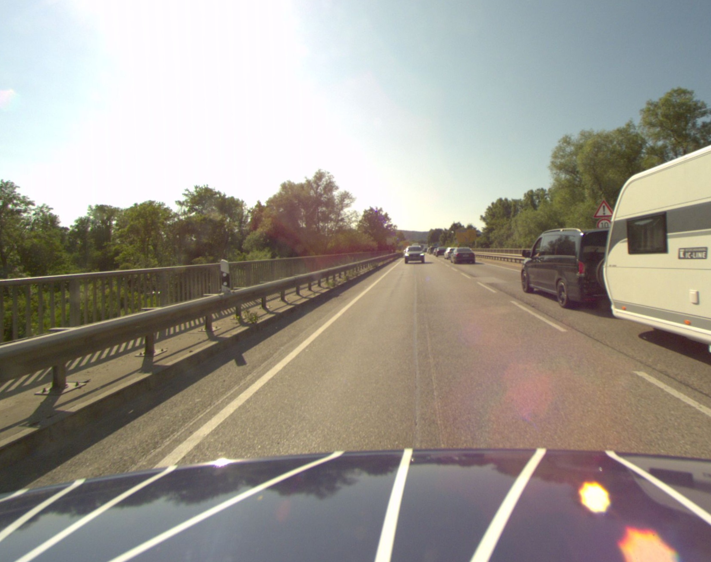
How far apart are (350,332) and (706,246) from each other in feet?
19.2

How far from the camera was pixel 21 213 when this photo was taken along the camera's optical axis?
77.4 meters

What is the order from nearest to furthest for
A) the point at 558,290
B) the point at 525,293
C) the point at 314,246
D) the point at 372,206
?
the point at 558,290 → the point at 525,293 → the point at 314,246 → the point at 372,206

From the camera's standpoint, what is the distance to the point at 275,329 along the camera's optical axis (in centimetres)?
857

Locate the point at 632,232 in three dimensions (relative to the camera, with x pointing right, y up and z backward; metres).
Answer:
(4.02, 0.69, -5.15)

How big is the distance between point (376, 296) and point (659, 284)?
30.2 feet

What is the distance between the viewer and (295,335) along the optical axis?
8002 mm

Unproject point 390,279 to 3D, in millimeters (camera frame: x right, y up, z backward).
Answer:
(1962, 110, -20276)

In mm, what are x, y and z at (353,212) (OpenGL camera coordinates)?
(91, 10261, -58751)

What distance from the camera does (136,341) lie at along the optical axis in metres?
5.53

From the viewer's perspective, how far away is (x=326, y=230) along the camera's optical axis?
174ft

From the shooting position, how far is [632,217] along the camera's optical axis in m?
5.13

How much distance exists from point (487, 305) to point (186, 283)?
720 centimetres

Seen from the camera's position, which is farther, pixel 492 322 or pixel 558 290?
pixel 558 290

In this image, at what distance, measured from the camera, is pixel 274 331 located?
8462 millimetres

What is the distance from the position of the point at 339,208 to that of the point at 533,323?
4784cm

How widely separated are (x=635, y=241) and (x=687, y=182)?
1253mm

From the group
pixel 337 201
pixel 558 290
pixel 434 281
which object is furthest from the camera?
pixel 337 201

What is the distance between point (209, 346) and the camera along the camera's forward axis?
6773 mm

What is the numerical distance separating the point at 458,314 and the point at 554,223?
119ft

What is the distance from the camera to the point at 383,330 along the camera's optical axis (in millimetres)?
7972

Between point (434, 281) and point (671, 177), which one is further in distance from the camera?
point (434, 281)

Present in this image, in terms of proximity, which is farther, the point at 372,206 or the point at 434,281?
the point at 372,206
